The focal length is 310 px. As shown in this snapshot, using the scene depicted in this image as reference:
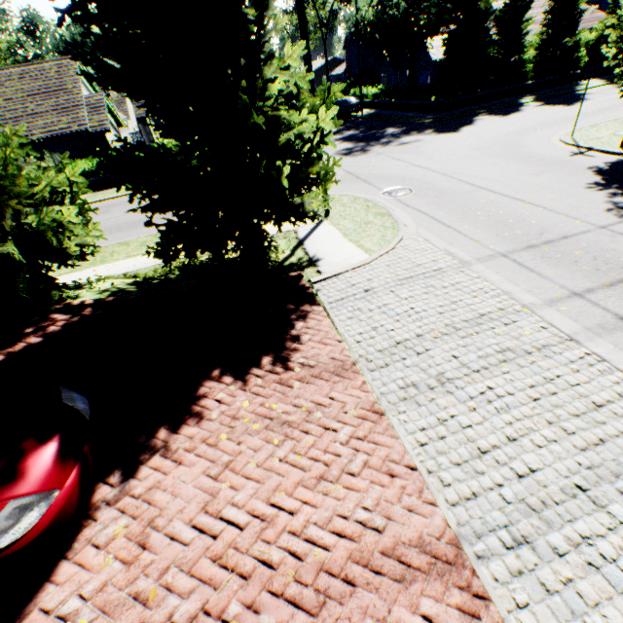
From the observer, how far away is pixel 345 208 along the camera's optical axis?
36.1 ft

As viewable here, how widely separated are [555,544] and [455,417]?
1.52 metres

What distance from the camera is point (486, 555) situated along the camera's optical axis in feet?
10.0

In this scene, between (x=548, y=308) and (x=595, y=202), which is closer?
(x=548, y=308)

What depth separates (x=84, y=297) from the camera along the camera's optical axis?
714 cm

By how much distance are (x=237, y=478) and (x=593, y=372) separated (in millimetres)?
5056

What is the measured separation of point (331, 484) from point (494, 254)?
6.38 metres

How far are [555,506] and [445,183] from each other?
11.2m

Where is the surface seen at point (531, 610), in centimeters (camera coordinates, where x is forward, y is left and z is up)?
(271, -191, -261)

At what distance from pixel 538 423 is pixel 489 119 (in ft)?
75.4

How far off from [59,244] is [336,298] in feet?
20.1

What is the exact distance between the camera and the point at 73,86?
882 inches

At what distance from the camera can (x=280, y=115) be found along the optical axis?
19.8ft

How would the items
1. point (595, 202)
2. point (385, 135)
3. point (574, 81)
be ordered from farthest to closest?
point (574, 81)
point (385, 135)
point (595, 202)

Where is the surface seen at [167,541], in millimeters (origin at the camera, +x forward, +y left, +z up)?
(3197, 1474, -2363)

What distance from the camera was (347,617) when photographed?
2.72 meters

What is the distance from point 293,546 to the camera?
3.15 metres

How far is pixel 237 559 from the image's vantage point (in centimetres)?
307

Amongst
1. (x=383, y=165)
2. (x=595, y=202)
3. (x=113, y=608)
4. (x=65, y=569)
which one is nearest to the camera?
(x=113, y=608)

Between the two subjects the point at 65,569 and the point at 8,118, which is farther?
the point at 8,118

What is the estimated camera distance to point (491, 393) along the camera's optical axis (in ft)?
14.4

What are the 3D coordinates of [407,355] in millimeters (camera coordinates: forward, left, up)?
(5223, -1608, -743)

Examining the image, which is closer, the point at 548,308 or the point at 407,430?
the point at 407,430
